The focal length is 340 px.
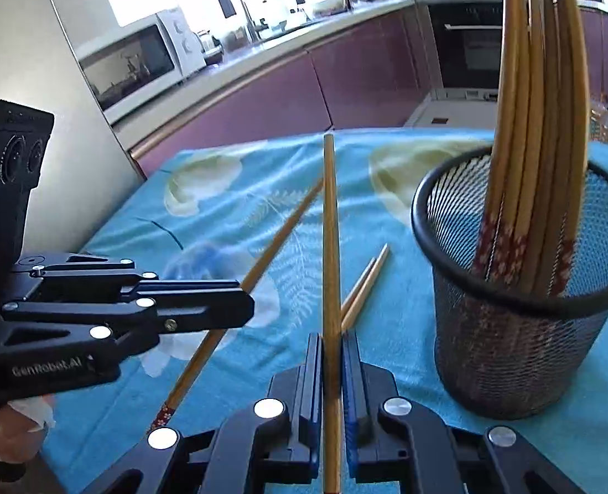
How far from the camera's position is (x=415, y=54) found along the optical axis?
190.9 centimetres

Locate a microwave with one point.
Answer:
(133,65)

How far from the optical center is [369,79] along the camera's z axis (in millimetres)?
1417

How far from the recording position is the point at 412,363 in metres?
0.167

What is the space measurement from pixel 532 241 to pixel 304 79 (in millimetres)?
1085

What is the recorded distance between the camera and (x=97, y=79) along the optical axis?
685 millimetres

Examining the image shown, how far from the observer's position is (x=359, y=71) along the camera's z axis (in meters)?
1.336

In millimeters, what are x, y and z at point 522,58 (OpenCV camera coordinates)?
(86, -78, 101)

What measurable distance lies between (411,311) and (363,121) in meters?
1.369

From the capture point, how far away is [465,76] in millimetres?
1932

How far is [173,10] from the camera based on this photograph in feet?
2.574

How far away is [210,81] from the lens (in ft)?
2.460

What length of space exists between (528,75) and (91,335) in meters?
0.188

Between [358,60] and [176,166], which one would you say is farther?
[358,60]

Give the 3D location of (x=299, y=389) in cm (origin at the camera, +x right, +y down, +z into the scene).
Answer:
(-0.2, 3.9, 8.8)

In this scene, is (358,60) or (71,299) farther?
(358,60)

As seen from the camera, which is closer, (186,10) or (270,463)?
(270,463)

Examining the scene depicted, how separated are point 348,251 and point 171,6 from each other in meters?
1.003

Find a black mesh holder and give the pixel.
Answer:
[531, 320]
